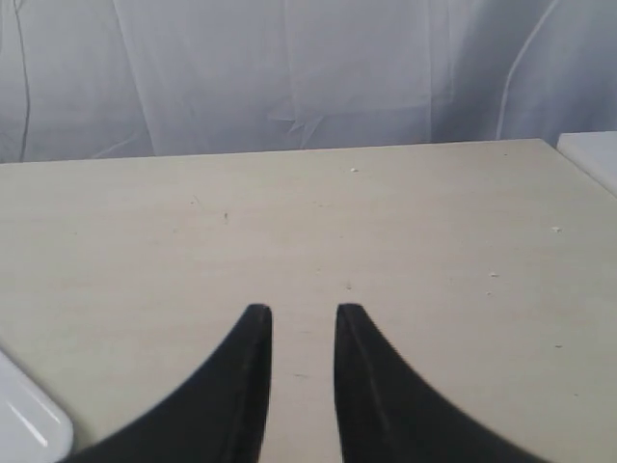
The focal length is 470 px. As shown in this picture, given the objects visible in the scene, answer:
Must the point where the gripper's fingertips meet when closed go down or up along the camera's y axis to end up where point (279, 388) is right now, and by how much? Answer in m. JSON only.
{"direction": "down", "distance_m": 0.088}

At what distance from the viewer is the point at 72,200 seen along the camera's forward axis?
574mm

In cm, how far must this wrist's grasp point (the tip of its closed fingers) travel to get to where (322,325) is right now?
26.6

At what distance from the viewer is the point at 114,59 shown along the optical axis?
751mm

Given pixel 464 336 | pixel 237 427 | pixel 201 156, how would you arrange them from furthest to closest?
pixel 201 156 → pixel 464 336 → pixel 237 427

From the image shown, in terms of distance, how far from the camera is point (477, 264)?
0.443 metres

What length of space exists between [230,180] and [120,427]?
0.350m

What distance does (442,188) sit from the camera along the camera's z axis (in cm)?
57.6

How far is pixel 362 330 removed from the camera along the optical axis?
0.333 feet

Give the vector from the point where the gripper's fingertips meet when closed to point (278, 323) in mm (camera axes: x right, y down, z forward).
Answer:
(-23, 57, 262)

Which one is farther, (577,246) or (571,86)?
(571,86)

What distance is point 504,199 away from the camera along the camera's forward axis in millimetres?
551

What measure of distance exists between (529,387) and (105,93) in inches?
28.86

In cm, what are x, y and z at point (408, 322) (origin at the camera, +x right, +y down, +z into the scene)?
(8.1, 8.7, 38.0)

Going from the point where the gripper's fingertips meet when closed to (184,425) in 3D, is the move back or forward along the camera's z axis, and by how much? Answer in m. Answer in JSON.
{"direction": "back", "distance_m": 0.054}

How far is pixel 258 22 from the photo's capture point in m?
0.709

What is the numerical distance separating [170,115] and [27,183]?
256 millimetres

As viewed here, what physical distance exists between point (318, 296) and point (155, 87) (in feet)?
1.709

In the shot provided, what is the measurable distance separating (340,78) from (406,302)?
0.455 meters

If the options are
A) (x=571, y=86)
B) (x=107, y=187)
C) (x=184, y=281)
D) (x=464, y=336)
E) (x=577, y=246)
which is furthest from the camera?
(x=571, y=86)

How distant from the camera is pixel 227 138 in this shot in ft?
2.665

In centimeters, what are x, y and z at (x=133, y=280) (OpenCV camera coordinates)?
(-15.8, 6.1, 43.4)

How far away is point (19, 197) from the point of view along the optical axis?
581mm

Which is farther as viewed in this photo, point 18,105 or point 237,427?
point 18,105

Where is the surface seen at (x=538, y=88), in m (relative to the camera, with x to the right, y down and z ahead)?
(0.368, -0.200, 0.764)

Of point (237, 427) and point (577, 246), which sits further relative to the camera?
point (577, 246)

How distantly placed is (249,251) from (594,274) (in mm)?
316
